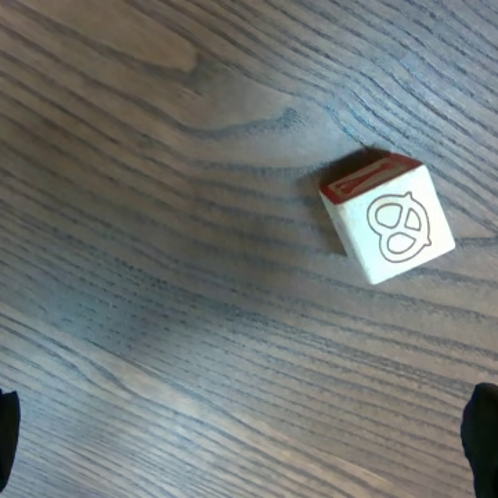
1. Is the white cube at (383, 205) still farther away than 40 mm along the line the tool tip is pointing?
Yep.
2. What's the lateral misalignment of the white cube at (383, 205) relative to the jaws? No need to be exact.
50 mm to the right.
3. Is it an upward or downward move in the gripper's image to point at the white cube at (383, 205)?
Up.
